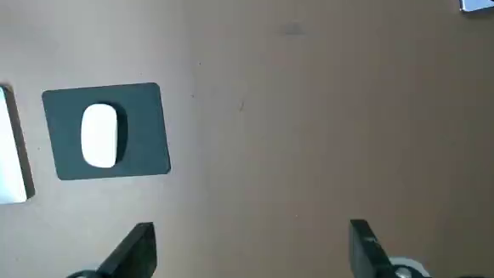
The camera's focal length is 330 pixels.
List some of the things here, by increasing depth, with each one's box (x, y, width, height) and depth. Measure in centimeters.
white computer mouse: [81, 104, 36, 64]; 55.4 cm
dark green mouse pad: [43, 83, 127, 97]; 58.2 cm

